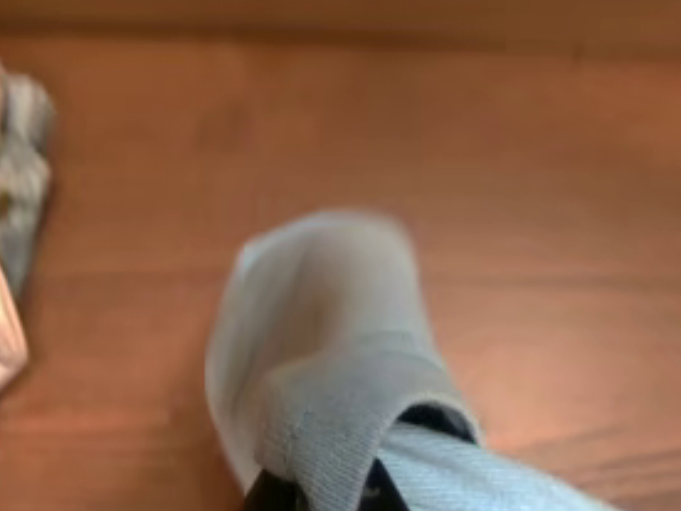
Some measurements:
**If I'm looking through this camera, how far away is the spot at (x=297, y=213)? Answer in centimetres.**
52.4

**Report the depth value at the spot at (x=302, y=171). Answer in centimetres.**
53.2

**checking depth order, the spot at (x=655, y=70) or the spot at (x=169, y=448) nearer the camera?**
spot at (x=169, y=448)

